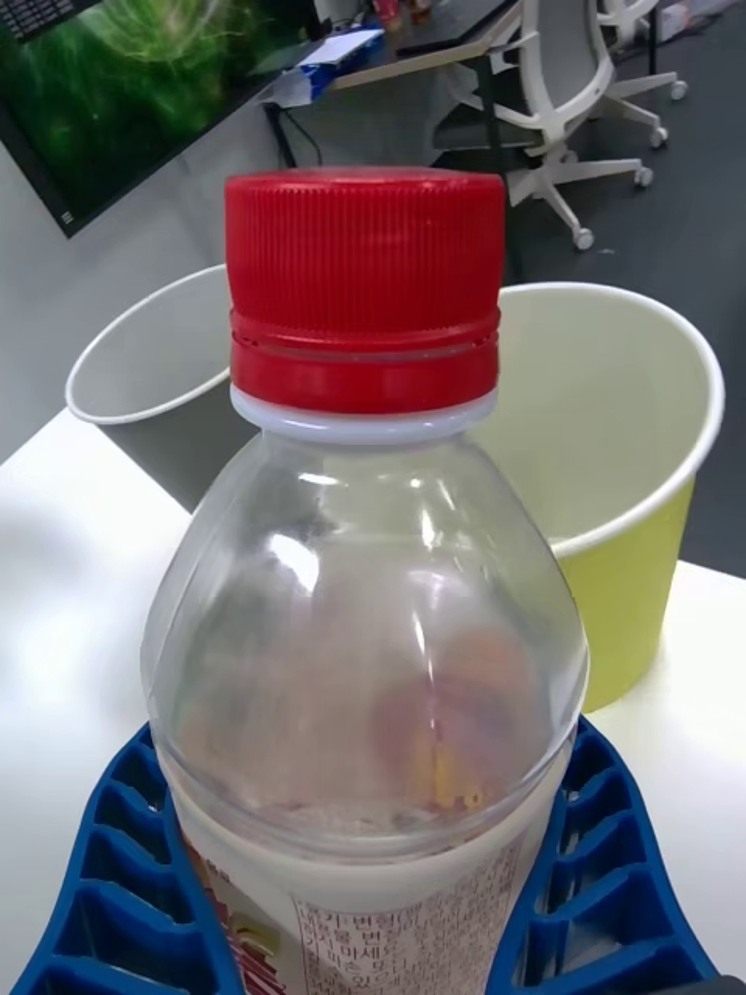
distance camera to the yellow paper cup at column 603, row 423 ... 407mm
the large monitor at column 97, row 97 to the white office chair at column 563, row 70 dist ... 1390mm
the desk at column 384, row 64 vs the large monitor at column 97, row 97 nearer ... the large monitor
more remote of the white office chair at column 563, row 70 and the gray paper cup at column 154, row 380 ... the white office chair
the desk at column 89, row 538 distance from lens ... 749mm
